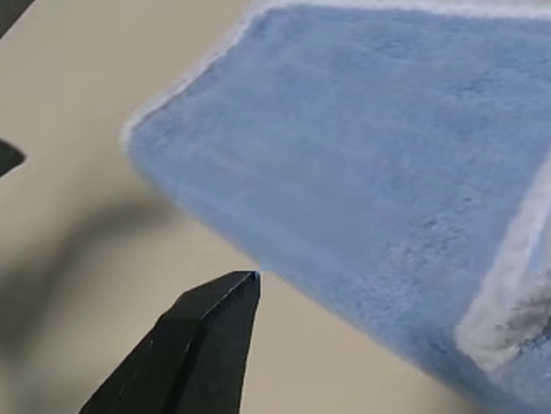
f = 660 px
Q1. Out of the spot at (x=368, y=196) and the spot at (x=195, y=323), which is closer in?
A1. The spot at (x=195, y=323) is nearer the lens.

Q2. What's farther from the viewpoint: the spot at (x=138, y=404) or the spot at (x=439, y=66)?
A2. The spot at (x=439, y=66) is deeper.

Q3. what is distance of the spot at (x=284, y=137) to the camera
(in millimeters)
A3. Around 237 mm.

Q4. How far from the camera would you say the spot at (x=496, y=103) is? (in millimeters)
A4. Around 185 mm.

